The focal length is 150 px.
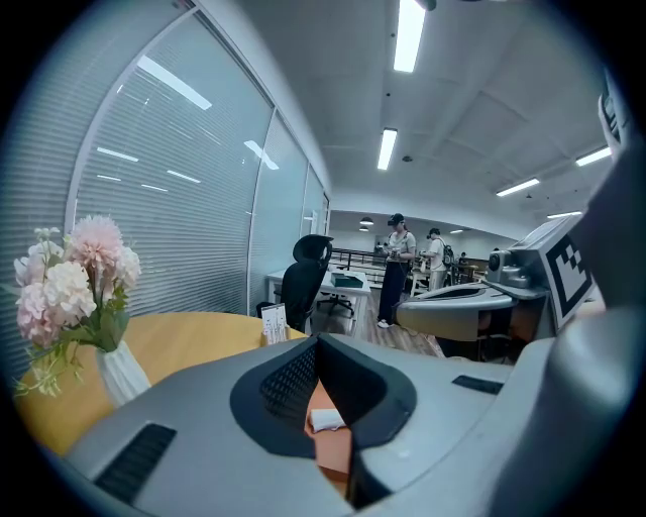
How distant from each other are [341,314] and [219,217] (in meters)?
2.390

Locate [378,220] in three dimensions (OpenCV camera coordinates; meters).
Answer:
(1.642, -1.166, 4.447)

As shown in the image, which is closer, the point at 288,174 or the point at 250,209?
the point at 250,209

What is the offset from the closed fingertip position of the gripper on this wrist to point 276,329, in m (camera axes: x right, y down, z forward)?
(-0.179, 0.198, 0.387)

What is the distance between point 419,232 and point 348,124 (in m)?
3.666

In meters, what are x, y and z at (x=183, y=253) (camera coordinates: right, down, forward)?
(-0.767, -0.026, 0.654)

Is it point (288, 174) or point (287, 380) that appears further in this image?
point (288, 174)

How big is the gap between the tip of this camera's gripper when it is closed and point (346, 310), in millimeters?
2892

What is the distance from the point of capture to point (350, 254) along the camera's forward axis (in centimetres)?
435.3

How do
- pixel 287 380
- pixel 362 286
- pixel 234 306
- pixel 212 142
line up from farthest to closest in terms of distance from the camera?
pixel 362 286 → pixel 234 306 → pixel 212 142 → pixel 287 380

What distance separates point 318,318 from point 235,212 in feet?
6.485

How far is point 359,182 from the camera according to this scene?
406.2cm

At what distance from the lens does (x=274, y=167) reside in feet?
4.605

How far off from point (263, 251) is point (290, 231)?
0.658 m

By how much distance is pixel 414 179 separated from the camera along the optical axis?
12.243ft

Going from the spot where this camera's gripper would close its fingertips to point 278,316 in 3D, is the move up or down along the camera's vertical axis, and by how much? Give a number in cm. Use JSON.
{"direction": "down", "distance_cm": 15.4}

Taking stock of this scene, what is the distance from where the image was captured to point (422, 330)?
0.353 ft

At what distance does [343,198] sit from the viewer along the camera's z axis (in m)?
4.247

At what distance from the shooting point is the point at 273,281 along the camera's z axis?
155.5 centimetres

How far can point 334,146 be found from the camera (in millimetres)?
3008

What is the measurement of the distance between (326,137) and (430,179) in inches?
123.94

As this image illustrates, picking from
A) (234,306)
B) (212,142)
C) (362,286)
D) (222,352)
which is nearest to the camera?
(222,352)

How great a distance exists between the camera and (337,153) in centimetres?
340.8

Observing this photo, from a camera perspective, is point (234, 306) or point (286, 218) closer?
point (234, 306)

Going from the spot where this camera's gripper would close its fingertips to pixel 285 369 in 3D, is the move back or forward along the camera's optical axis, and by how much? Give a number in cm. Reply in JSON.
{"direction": "back", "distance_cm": 4.2}

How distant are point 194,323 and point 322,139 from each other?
3.709 metres

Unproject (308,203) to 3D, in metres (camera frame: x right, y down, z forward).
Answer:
(-0.285, -0.986, 2.617)
